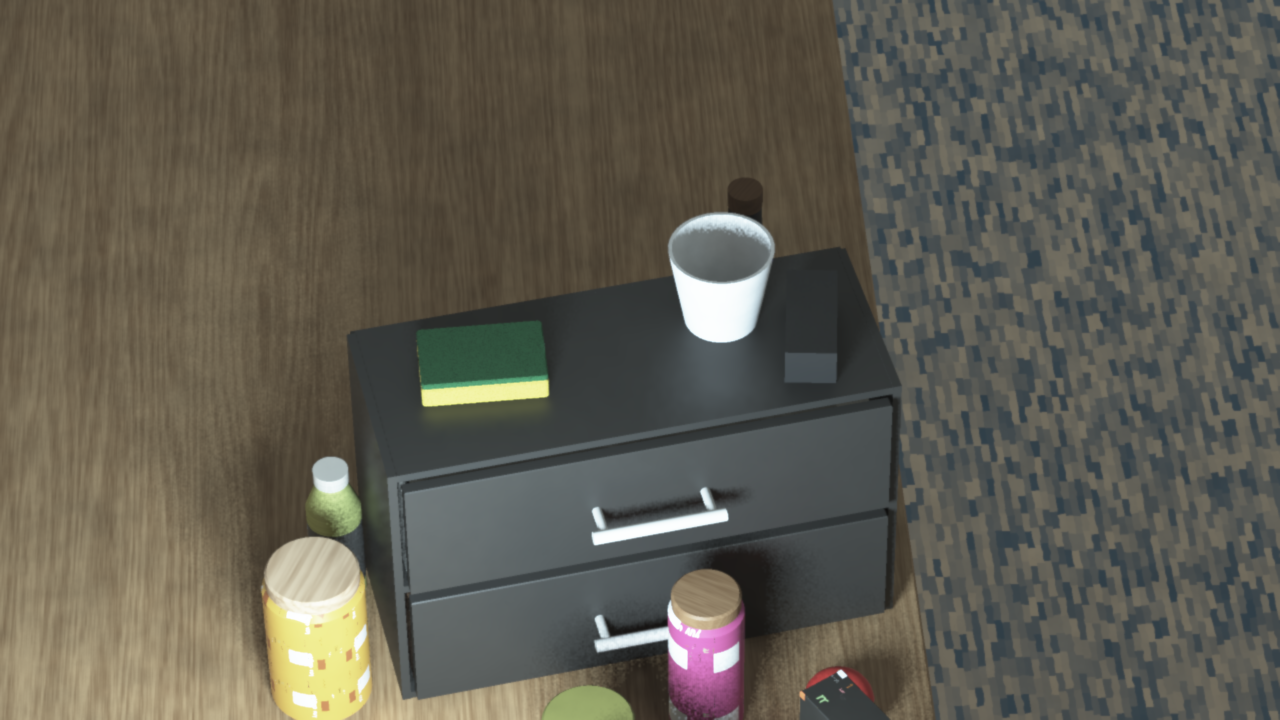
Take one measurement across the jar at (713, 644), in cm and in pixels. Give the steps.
Actual size ≈ 6.2 cm
Opposite edges: (668, 644), (743, 644)
Size in pixels = 743 - 668 = 75 px
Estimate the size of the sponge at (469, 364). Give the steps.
Actual size ≈ 10.3 cm
Opposite edges: (419, 368), (545, 358)
Size in pixels = √((545 - 419)² + (368 - 358)²) = 126 px
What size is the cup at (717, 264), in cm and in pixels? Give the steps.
Actual size ≈ 10.6 cm
Opposite edges: (699, 336), (730, 213)
Size in pixels = √((730 - 699)² + (336 - 213)²) = 127 px
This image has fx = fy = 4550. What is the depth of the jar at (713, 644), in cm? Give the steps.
Distance = focal length × actual size / size in pixels = 4550 × 6.2 / 75 = 376.1 cm
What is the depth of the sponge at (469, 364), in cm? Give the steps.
Distance = focal length × actual size / size in pixels = 4550 × 10.3 / 126 = 371.9 cm
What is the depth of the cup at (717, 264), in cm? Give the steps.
Distance = focal length × actual size / size in pixels = 4550 × 10.6 / 127 = 379.8 cm
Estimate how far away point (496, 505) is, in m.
3.698
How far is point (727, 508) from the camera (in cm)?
376.6
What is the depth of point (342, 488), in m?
3.847
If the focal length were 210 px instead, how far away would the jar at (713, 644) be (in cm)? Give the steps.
Distance = focal length × actual size / size in pixels = 210 × 6.2 / 75 = 17.4 cm
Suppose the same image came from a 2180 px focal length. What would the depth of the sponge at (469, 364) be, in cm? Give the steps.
Distance = focal length × actual size / size in pixels = 2180 × 10.3 / 126 = 178.2 cm
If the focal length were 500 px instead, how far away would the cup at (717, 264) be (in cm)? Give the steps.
Distance = focal length × actual size / size in pixels = 500 × 10.6 / 127 = 41.7 cm
